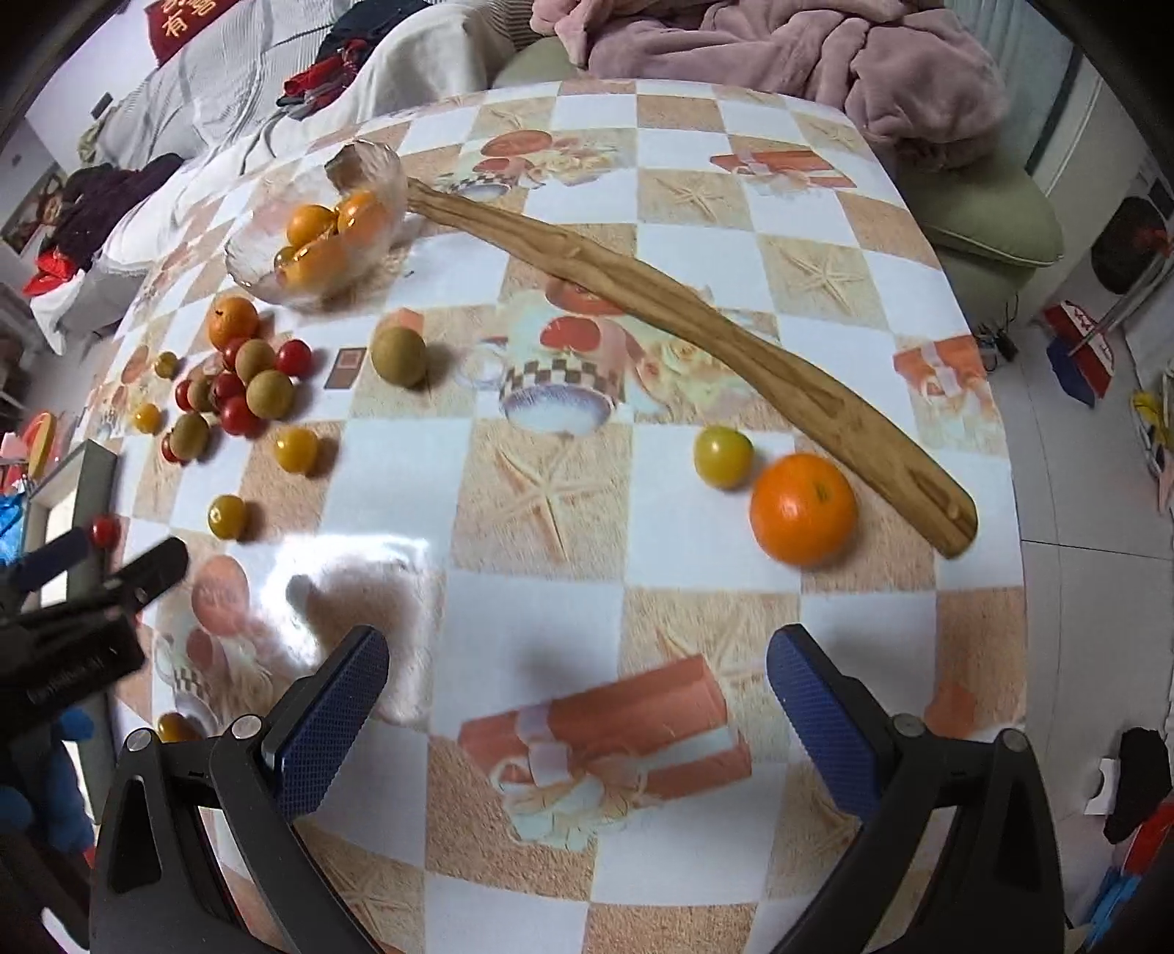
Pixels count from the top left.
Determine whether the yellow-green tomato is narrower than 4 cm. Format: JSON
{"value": true}
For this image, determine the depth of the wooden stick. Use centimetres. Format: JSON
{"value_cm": 18}
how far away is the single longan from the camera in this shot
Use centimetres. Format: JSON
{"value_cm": 18}
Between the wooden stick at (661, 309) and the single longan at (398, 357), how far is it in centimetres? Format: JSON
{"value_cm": 11}
